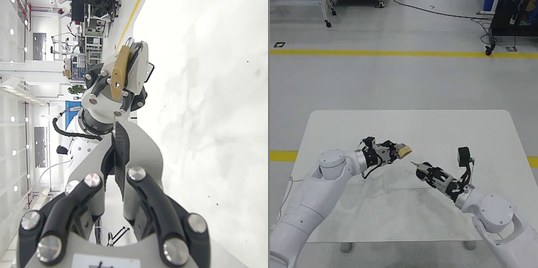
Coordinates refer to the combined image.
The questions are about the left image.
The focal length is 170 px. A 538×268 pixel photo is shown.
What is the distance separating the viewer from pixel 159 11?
0.433 m

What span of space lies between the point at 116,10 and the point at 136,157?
4891mm

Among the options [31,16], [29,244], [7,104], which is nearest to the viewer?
[29,244]

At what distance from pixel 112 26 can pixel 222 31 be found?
16.355 ft

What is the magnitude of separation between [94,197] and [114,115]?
18.3 centimetres

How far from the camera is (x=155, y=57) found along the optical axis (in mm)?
466

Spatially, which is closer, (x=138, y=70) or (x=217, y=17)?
(x=138, y=70)

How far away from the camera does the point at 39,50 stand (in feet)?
18.072

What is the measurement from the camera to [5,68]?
385.7 centimetres

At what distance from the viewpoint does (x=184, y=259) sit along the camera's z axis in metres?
0.056

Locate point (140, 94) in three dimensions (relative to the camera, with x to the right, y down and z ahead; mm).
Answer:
(10, -51, 226)

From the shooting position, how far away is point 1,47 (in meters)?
4.138

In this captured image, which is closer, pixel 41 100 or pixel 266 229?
pixel 266 229

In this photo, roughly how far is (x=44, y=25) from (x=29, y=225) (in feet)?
23.838

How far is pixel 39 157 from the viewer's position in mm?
5495

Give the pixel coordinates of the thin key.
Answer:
(114, 119)

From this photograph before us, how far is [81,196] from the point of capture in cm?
7.5

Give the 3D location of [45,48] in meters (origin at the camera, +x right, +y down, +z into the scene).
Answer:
(-3.047, -3.025, 5.540)
